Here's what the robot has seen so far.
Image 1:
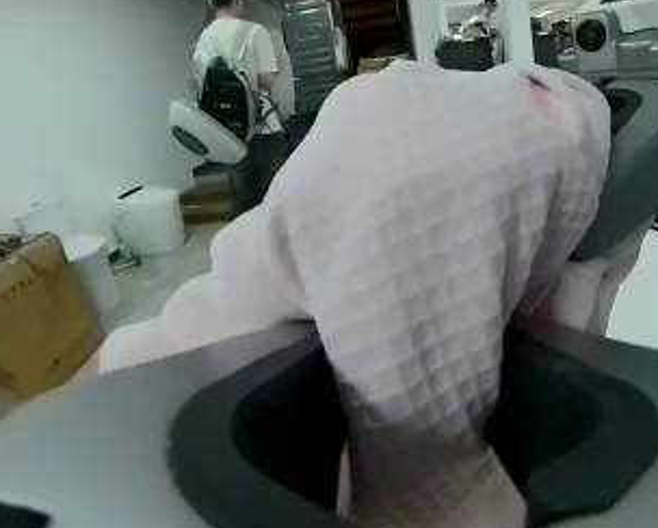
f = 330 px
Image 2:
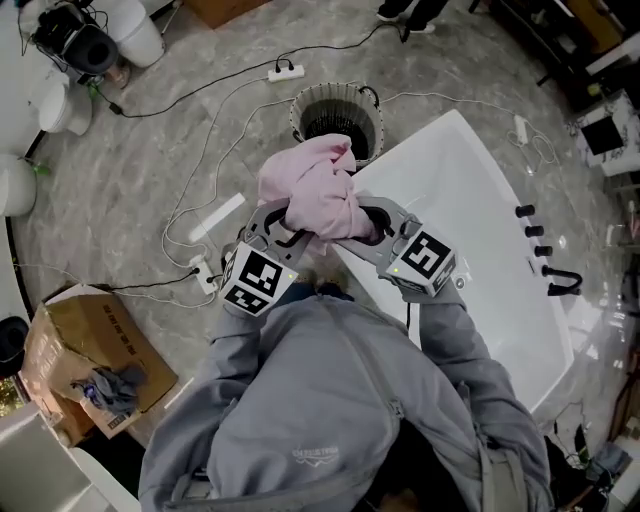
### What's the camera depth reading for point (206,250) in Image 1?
267 cm

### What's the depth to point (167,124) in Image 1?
319 cm

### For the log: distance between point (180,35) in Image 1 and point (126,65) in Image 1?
103 cm

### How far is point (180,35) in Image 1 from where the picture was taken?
315 cm

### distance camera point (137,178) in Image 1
289 cm

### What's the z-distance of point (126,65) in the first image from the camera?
254 cm

